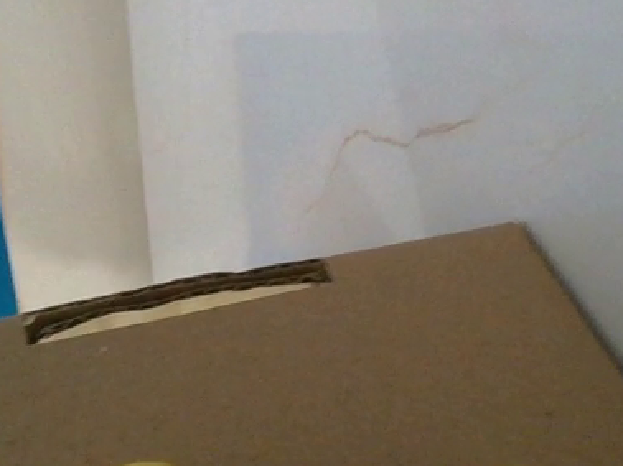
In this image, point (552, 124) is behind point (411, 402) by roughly 2.2 cm.
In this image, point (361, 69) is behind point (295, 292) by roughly 7.4 cm.
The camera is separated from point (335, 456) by 11.1 cm.
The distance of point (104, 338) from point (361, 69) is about 12.9 cm.
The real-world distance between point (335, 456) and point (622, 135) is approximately 8.2 cm.
